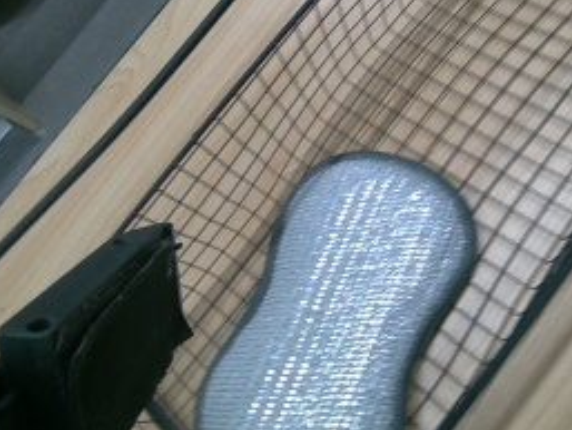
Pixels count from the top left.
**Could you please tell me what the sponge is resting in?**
The sponge is resting in a dark wire mesh basket.

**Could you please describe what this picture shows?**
A shiny silver sponge with a narrowed middle lies in a dark wire mesh basket on a light wood-grain surface, with a black gripper finger at the left.

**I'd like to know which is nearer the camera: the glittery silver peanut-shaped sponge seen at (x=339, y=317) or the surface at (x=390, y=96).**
glittery silver peanut-shaped sponge seen at (x=339, y=317)

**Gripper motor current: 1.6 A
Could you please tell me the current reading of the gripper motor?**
The gripper motor current is 1.6 A.

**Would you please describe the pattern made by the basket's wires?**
The basket's wires cross to form a grid pattern.

